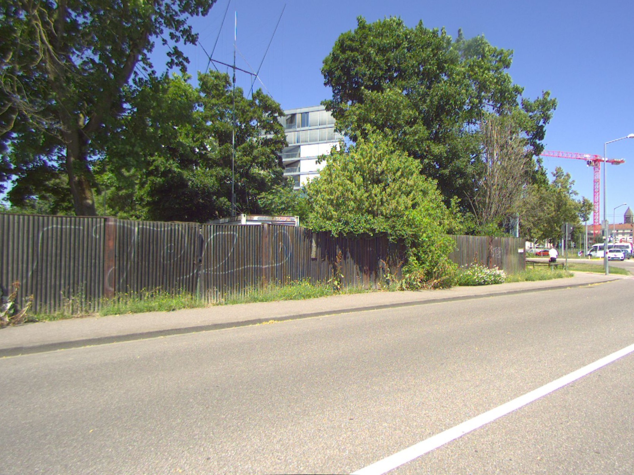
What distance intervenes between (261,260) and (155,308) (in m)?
3.14

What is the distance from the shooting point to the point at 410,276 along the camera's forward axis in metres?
13.5

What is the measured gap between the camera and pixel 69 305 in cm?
807

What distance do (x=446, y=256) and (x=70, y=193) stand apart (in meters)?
15.4

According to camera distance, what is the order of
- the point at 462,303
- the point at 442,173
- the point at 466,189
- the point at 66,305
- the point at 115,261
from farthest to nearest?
the point at 442,173
the point at 466,189
the point at 462,303
the point at 115,261
the point at 66,305

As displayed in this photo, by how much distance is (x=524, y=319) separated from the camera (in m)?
8.20

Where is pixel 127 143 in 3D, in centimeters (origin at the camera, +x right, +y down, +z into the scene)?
(-716, -343, 1470)

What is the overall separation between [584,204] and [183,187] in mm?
34114

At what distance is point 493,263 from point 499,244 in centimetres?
99

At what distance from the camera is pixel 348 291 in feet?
39.4

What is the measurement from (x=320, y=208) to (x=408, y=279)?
5.58m

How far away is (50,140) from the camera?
16.6 m

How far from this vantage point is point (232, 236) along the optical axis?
34.3ft

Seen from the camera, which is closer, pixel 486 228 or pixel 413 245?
pixel 413 245

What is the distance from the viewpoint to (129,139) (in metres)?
14.7

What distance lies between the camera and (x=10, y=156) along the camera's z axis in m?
13.5

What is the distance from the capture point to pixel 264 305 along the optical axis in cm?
937

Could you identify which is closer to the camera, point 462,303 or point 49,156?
point 462,303

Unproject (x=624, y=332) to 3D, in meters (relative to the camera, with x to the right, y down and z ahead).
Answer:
(5.46, 1.62, 6.96)

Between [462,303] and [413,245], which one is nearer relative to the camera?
[462,303]

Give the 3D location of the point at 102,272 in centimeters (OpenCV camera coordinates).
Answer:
(-477, 76, 863)

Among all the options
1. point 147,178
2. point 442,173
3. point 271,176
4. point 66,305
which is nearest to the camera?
point 66,305

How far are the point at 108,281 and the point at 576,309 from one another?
36.4 ft
